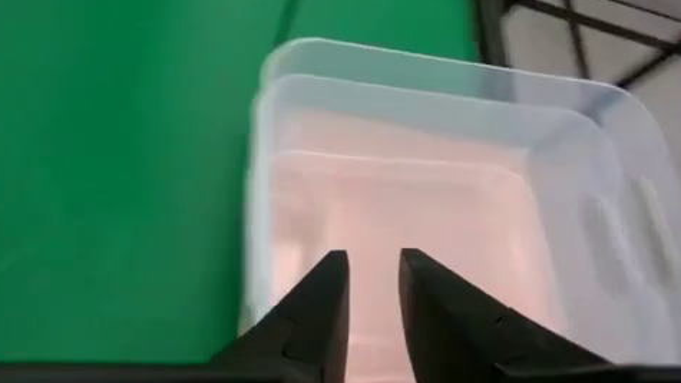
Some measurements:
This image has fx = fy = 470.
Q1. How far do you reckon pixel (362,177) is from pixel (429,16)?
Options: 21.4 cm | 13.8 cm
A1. 21.4 cm

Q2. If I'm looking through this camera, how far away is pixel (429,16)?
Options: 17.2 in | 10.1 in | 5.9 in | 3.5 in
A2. 17.2 in

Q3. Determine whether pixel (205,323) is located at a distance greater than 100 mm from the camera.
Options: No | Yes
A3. Yes

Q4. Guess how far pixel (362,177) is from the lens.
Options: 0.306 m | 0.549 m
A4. 0.306 m

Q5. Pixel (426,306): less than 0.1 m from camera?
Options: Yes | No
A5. Yes

